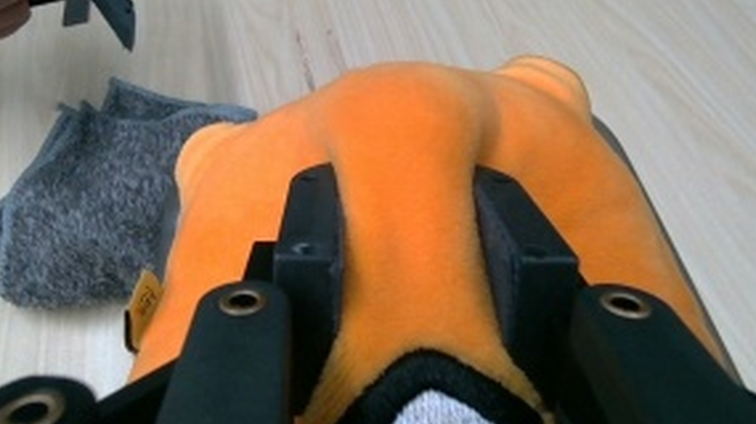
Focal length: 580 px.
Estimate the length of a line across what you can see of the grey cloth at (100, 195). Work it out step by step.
Real size ≈ 16.3 cm
Opposite edges: (21, 304), (171, 99)
Size in the image = sqrt((171 - 21)^2 + (304 - 99)^2) = 254 px
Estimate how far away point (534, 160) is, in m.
0.131
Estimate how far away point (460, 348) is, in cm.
8.1
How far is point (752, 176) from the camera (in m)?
0.336
